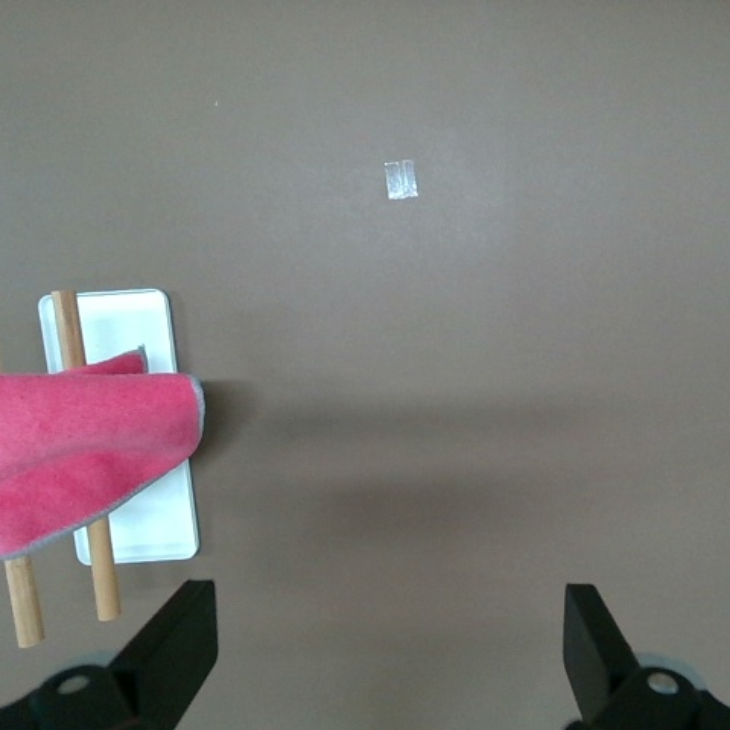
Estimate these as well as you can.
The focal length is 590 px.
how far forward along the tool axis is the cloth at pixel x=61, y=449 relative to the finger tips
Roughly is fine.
About 22 centimetres along the axis.

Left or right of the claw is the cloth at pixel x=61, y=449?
Pretty sure it's left.

